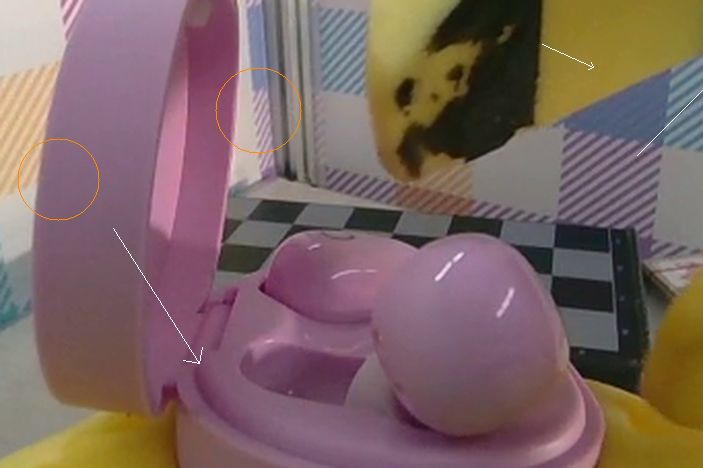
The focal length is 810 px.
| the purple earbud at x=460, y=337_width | 0.017 meters |
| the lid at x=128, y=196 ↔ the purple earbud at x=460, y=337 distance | 0.032 meters |
